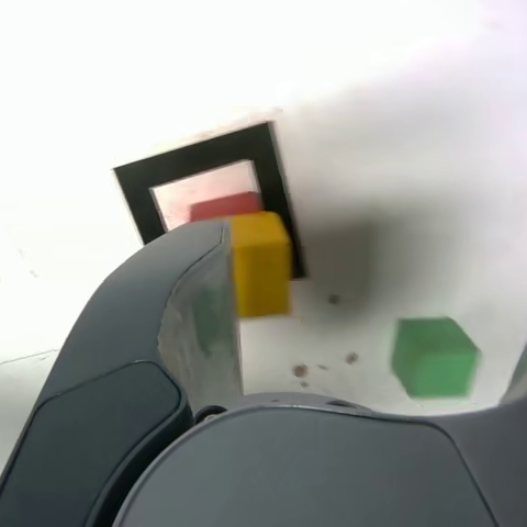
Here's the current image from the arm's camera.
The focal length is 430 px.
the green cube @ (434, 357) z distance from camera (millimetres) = 272
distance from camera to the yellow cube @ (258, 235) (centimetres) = 20.0
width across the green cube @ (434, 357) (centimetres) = 5.7
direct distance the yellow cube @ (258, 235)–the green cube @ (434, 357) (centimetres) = 15.6
